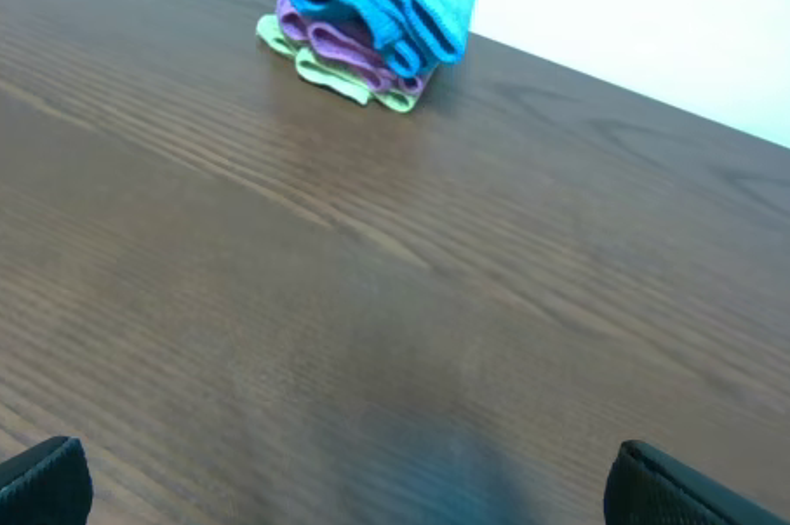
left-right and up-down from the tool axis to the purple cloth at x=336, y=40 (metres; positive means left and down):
(0.005, -0.042)
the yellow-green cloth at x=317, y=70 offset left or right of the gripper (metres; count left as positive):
0.020
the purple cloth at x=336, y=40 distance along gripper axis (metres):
0.363
